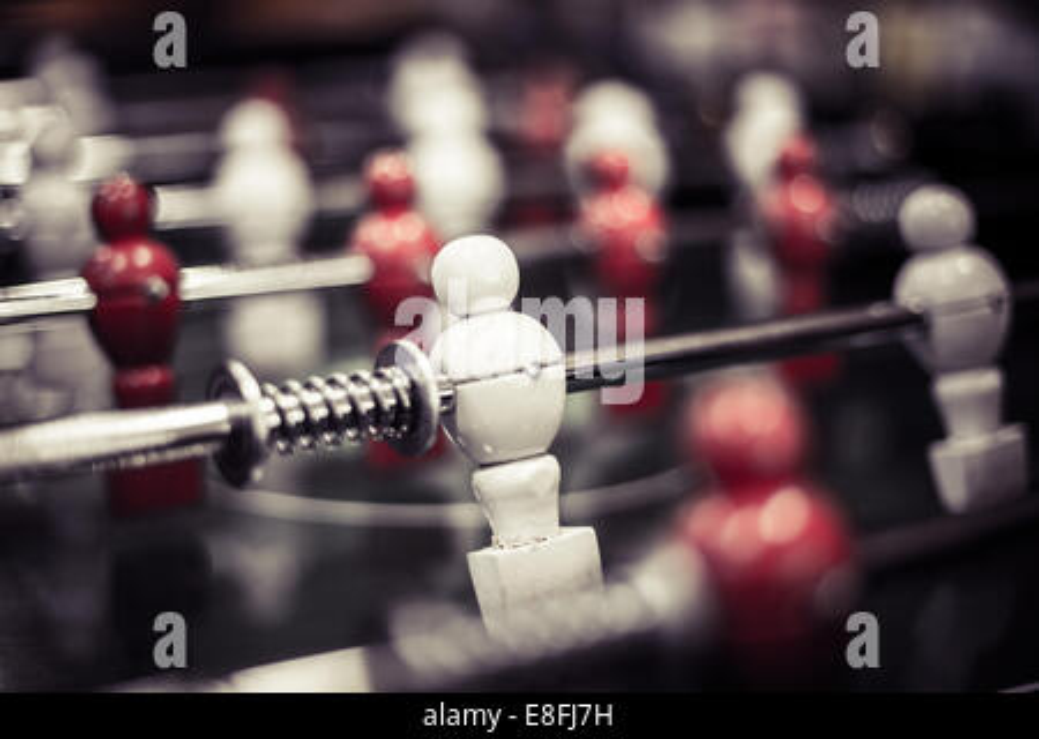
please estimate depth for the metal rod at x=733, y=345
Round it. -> Looks like 60 centimeters.
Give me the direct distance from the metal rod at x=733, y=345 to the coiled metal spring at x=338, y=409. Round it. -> Around 13 centimeters, point to point.
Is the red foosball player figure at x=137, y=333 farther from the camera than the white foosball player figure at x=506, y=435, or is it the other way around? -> The red foosball player figure is further.
